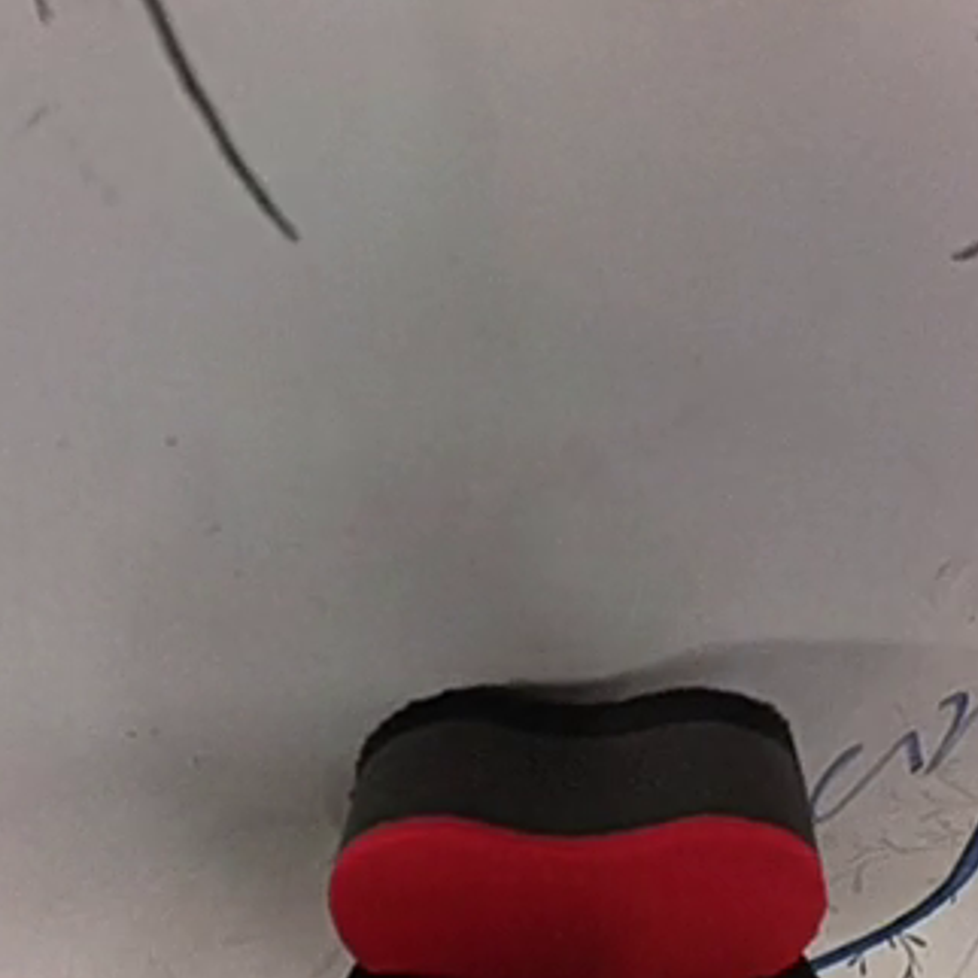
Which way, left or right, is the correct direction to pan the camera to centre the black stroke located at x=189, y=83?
left

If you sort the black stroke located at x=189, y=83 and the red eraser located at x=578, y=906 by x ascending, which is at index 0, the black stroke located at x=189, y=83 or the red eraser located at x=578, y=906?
the black stroke

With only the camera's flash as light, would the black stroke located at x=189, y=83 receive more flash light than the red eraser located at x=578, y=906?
yes

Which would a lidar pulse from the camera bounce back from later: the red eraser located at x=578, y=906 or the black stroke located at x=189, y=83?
the red eraser

